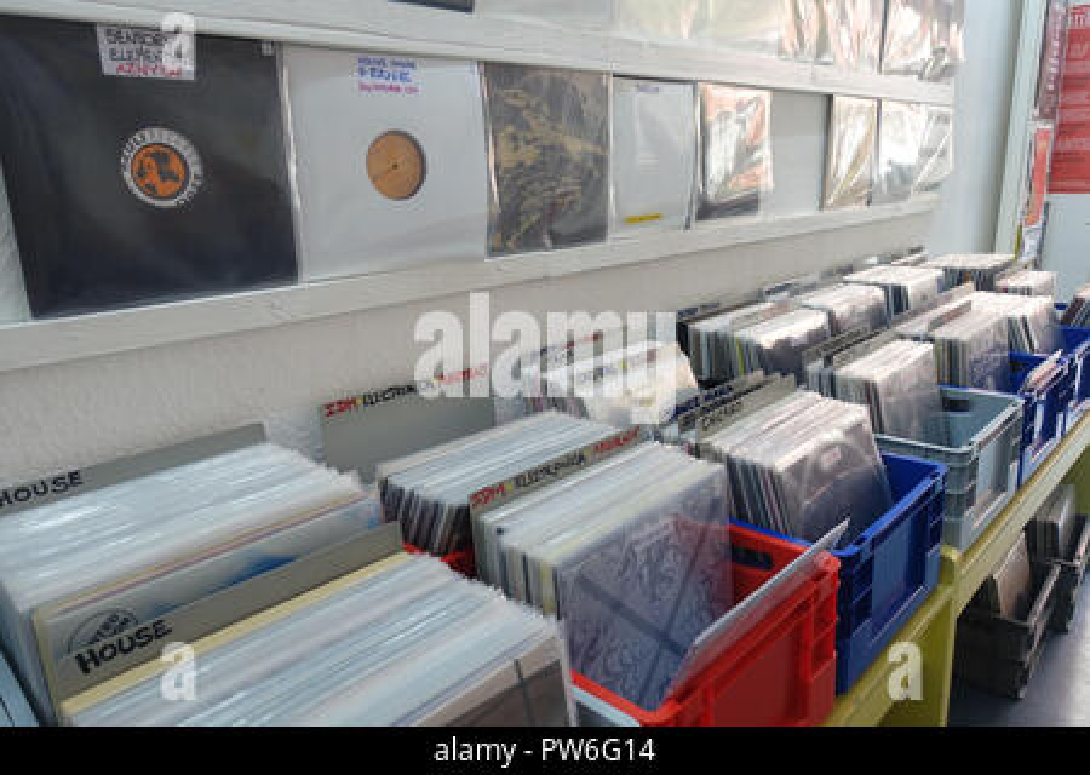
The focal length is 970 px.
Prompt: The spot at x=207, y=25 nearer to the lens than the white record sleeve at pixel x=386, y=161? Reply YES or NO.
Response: YES

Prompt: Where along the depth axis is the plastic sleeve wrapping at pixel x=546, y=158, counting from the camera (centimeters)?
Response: 161.6 cm

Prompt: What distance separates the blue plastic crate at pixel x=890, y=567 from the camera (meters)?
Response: 1.383 m

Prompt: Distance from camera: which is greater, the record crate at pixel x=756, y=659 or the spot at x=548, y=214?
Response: the spot at x=548, y=214

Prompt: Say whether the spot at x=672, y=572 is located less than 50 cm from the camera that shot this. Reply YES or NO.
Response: NO

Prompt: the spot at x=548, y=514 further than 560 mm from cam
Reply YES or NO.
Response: YES

